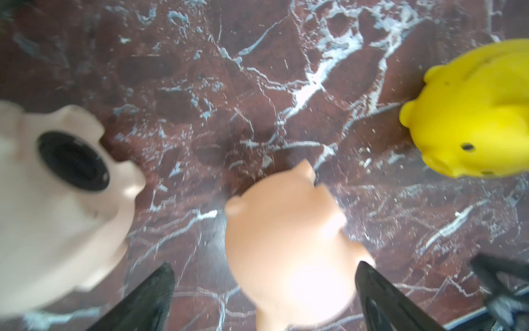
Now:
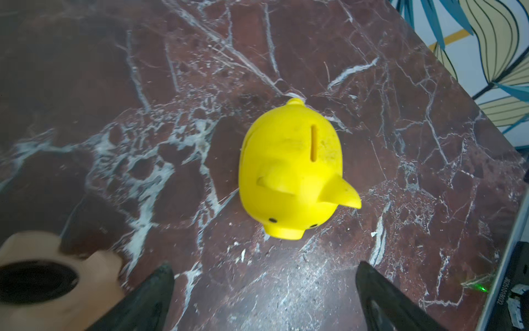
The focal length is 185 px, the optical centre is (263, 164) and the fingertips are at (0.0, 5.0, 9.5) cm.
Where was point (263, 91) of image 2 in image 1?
[476, 16]
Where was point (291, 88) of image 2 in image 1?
[500, 32]
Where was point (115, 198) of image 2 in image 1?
[306, 39]
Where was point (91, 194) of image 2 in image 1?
[290, 20]
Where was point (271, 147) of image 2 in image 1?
out of view
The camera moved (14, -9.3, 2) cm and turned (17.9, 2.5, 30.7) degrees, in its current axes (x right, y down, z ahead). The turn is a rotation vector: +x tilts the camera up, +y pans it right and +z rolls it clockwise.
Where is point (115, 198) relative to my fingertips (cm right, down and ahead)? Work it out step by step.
Match in image 1: (306, 39)
Lens distortion: small
Without the rotation = (306, 39) rotated by (-17.9, -2.5, -30.7) degrees = (247, 107)
Disparity in x = 247 − 115 = 132 px
Pixels from centre = 247 − 263 = -16 px
Depth = (focal length × move right − pixels from centre × move ahead) ÷ disparity = (185 × 14 − (-16) × 2) ÷ 132 = (2590 − (-32)) ÷ 132 = 2622 ÷ 132 = 19.9 cm
Right of the camera ≈ -16.0 cm
Down from the camera ≈ 3.4 cm
Offset = (right, down, depth) − fingertips = (-16.0, 3.4, 19.9) − (0.0, 5.0, 9.5) = (-16.0, -1.6, 10.4) cm
If I closed now, would that point be between the fingertips? no
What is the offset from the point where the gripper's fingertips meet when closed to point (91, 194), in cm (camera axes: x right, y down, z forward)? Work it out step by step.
Match in image 1: (290, 20)
Lens distortion: small
Without the rotation = (290, 20) rotated by (-17.9, -2.5, -30.7) degrees = (227, 101)
Disparity in x = 227 − 91 = 136 px
Pixels from centre = 227 − 263 = -36 px
Depth = (focal length × move right − pixels from centre × move ahead) ÷ disparity = (185 × 14 − (-36) × 2) ÷ 136 = (2590 − (-72)) ÷ 136 = 2662 ÷ 136 = 19.6 cm
Right of the camera ≈ -18.2 cm
Down from the camera ≈ 3.0 cm
Offset = (right, down, depth) − fingertips = (-18.2, 3.0, 19.6) − (0.0, 5.0, 9.5) = (-18.2, -2.0, 10.1) cm
If I closed now, would that point be between the fingertips? no
